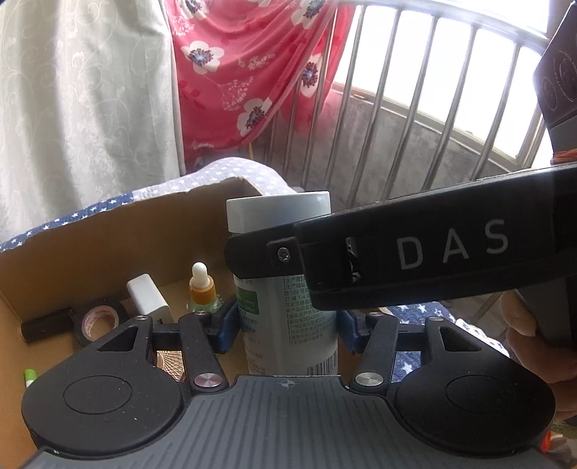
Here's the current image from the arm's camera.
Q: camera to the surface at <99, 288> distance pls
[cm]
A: Depth: 25.0cm.
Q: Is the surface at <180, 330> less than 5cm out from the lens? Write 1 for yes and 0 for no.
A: 0
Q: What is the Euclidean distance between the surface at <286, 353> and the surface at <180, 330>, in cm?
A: Estimated: 4.8cm.
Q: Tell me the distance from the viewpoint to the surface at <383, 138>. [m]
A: The camera is 0.955m from the surface at <383, 138>.
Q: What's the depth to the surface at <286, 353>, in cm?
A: It's 11.1cm away.
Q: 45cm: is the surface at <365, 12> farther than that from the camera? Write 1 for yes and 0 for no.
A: 1
